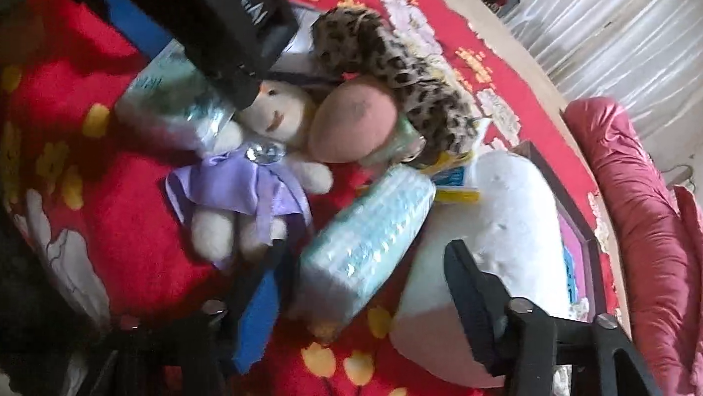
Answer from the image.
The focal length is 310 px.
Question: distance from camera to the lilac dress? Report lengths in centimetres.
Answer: 11.9

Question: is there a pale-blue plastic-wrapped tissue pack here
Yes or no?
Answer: yes

